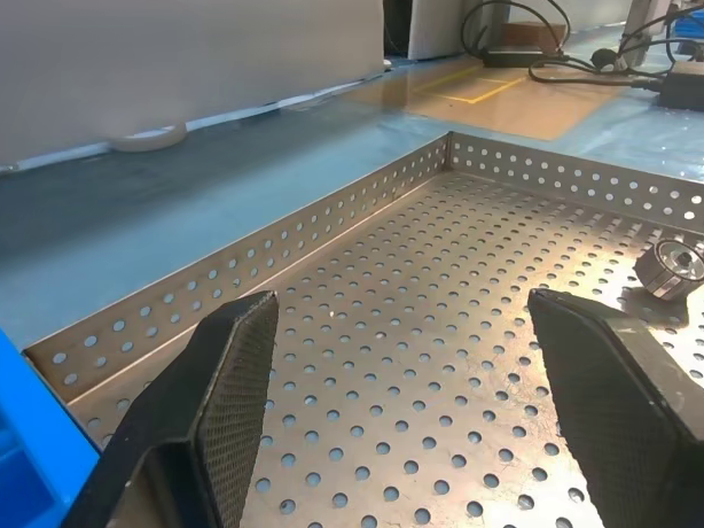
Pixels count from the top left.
How far into the scene is the roller at 672,270, counting from the camera? (Unit: metres) Round it. -> 0.27 meters.
Between the roller at 672,270 and the spot at 272,475, what's the distance? (Unit: metres) Round it. -> 0.26 meters.
Work out how far the spot at 272,475 is from the camera's viewpoint. (Unit: metres) Round it. -> 0.19 meters.
Is the spot at 607,476 more than 0.04 meters from where the picture was taken? True or false? -> True.
What depth does the camera see the spot at 583,254 at? (Unit: metres) Round it. -> 0.33 meters.
Is the spot at 313,178 or the spot at 636,256 the nearer one? -> The spot at 636,256.
